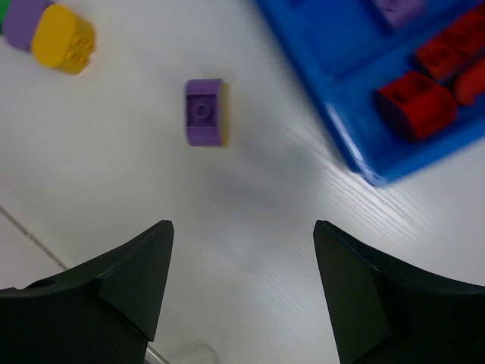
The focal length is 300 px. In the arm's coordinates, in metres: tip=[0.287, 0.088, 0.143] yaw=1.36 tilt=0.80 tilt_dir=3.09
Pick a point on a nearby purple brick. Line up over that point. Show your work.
Nearby purple brick: at (205, 111)
Where the gripper would land: (270, 197)
Offset right in the picture ≈ -0.055 m
Offset up in the picture ≈ 0.080 m
Picture right, in the arm's axes = (cos(yaw), sin(yaw)) = (cos(1.36), sin(1.36)) = (0.209, 0.978)
Picture up, in the arm's axes = (-sin(yaw), cos(yaw)) = (-0.978, 0.209)
Move = offset right × picture right + offset up × picture up = -0.055 × (0.209, 0.978) + 0.080 × (-0.978, 0.209) = (-0.090, -0.037) m
Target = tip + move = (0.287, 0.088) + (-0.090, -0.037) = (0.197, 0.051) m
Length of the move = √((-0.090)² + (-0.037)²) = 0.097 m
Lined up before moving (within 0.02 m)? 0.097 ≥ 0.02, so no
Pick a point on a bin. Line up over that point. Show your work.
Bin: at (322, 91)
Where the gripper would land: (270, 197)
Offset right in the picture ≈ 0.045 m
Offset up in the picture ≈ 0.082 m
Picture right, in the arm's axes = (cos(yaw), sin(yaw)) = (cos(1.36), sin(1.36)) = (0.209, 0.978)
Picture up, in the arm's axes = (-sin(yaw), cos(yaw)) = (-0.978, 0.209)
Move = offset right × picture right + offset up × picture up = 0.045 × (0.209, 0.978) + 0.082 × (-0.978, 0.209) = (-0.071, 0.061) m
Target = tip + move = (0.287, 0.088) + (-0.071, 0.061) = (0.216, 0.149) m
Length of the move = √((-0.071)² + 0.061²) = 0.094 m
Lined up before moving (within 0.02 m)? 0.094 ≥ 0.02, so no
